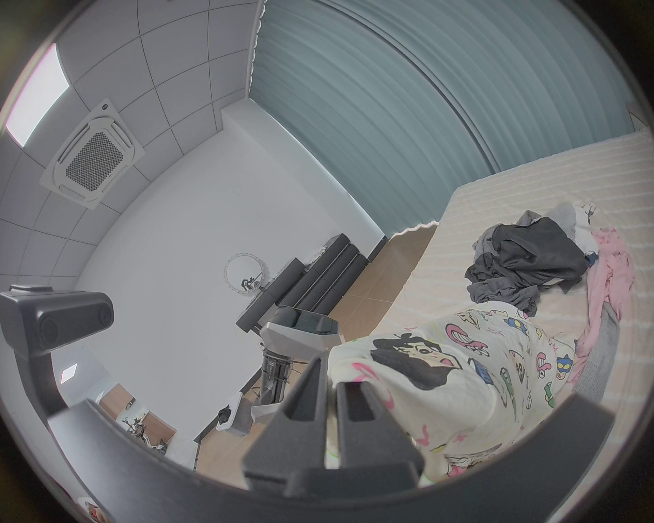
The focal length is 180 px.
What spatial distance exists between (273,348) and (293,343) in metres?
0.04

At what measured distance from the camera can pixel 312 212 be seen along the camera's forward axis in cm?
233.4

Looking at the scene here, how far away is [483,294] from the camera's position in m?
0.36

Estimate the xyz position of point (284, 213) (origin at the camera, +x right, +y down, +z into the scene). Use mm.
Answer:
(-564, -648, 2287)

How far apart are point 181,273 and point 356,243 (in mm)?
2281

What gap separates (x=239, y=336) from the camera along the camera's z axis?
2.00m

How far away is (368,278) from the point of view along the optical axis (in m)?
2.08

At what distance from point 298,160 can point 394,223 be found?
1485 mm

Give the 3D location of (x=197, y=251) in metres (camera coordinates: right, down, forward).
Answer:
(-1.609, -0.135, 1.891)

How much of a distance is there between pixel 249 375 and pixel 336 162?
9.689 ft

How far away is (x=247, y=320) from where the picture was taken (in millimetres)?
1739

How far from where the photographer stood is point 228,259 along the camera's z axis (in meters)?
2.02

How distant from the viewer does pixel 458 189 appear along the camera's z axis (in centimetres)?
102.4

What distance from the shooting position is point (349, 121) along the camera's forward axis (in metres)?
1.42

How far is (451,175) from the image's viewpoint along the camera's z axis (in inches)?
47.06

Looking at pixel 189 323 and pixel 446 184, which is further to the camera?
pixel 189 323

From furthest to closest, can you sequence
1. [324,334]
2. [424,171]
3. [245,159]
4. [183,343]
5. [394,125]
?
1. [245,159]
2. [183,343]
3. [424,171]
4. [394,125]
5. [324,334]

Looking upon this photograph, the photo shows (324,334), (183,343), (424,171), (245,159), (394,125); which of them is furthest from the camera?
(245,159)

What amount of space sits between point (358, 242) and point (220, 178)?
6.738ft

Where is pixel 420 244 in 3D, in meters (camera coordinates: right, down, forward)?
(1.004, -0.189, 1.748)

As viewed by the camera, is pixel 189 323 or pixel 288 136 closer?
pixel 189 323

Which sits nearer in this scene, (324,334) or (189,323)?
(324,334)

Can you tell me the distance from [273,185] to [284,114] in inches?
37.23
